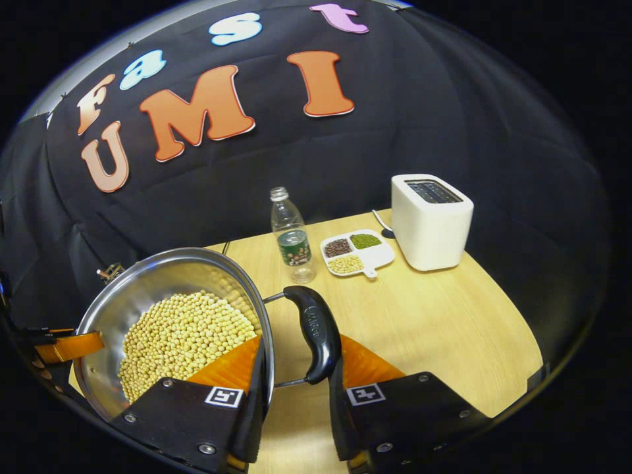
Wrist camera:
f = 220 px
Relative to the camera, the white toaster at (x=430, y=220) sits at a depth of 12.8 inches.
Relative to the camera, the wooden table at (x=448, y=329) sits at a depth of 10.5 inches.
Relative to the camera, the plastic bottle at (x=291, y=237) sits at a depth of 14.8 inches.
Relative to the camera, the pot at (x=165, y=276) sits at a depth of 8.1 inches.
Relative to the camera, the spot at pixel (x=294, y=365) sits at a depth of 10.7 inches.
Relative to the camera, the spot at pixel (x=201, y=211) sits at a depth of 24.9 inches.
